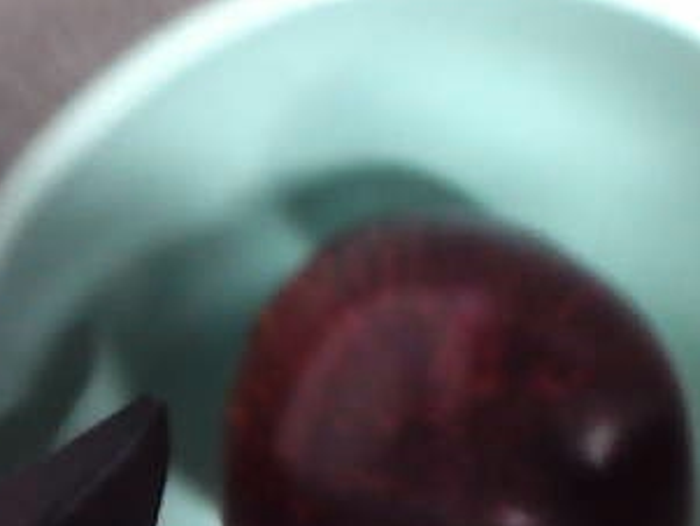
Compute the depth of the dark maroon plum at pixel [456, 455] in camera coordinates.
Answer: 11.5 cm.
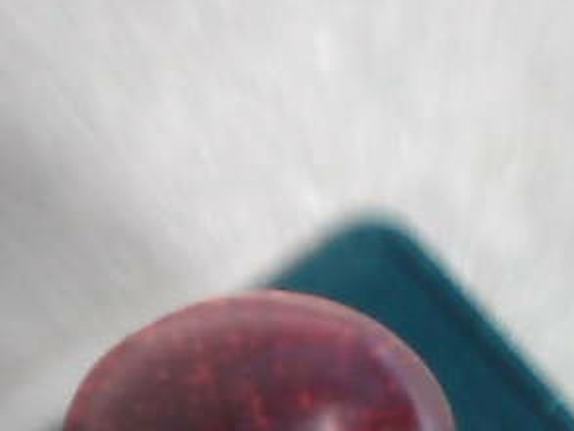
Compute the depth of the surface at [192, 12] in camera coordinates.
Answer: 47.3 cm.
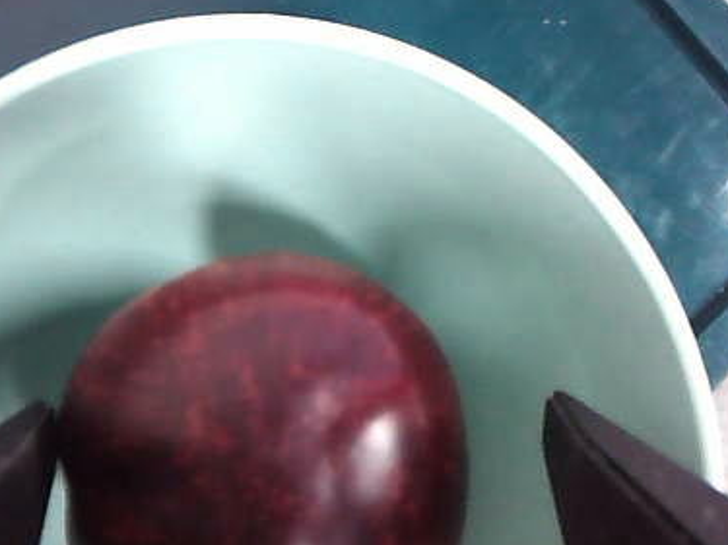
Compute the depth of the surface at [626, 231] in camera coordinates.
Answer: 12.4 cm.
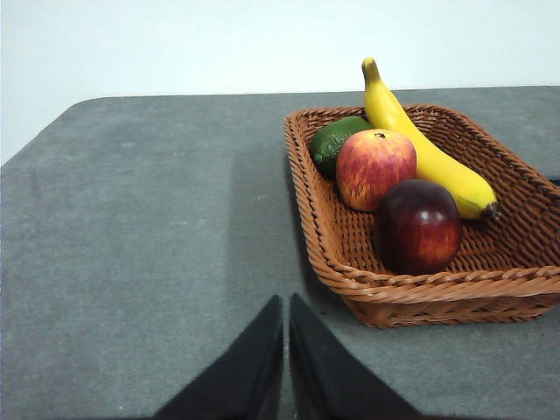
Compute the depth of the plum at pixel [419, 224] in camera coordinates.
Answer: 26.9 cm.
